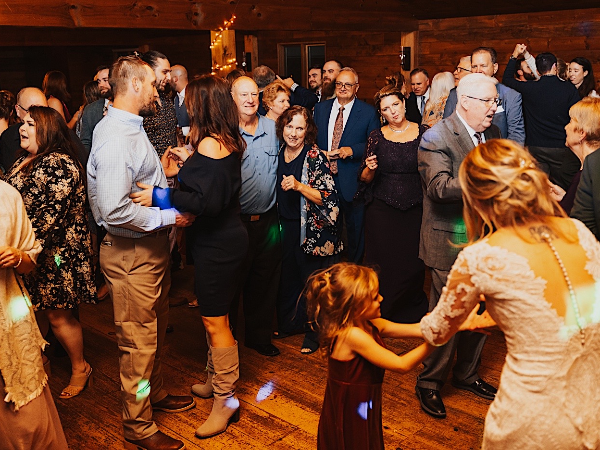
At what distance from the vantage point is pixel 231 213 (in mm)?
2833

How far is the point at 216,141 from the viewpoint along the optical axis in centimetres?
272

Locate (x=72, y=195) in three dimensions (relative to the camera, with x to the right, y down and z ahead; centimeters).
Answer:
(-111, -14, 309)

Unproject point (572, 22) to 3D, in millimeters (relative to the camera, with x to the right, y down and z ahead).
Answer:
(3182, -2362, 7272)

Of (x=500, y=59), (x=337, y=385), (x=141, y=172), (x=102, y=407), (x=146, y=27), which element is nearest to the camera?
(x=337, y=385)

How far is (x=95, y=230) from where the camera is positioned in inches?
169

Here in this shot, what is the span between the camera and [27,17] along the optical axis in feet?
16.8

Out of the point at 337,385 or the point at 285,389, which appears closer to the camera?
the point at 337,385

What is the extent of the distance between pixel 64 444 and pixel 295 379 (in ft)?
4.47

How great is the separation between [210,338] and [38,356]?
849 millimetres

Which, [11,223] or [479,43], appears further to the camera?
[479,43]

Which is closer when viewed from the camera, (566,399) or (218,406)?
(566,399)

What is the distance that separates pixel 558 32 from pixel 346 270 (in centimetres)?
657

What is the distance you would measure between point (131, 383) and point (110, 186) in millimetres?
860

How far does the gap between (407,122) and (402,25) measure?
524 cm

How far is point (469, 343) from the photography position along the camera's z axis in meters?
3.19

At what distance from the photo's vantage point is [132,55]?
2.80 metres

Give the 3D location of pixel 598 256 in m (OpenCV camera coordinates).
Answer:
(0.77, 0.08, 1.60)

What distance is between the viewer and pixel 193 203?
262 cm

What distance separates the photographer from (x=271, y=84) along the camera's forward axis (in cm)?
426

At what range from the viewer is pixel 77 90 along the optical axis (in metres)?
11.6

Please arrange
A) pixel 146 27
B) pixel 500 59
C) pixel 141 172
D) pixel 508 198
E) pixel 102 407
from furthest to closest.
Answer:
1. pixel 500 59
2. pixel 146 27
3. pixel 102 407
4. pixel 141 172
5. pixel 508 198

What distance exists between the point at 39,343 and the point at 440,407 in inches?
71.8
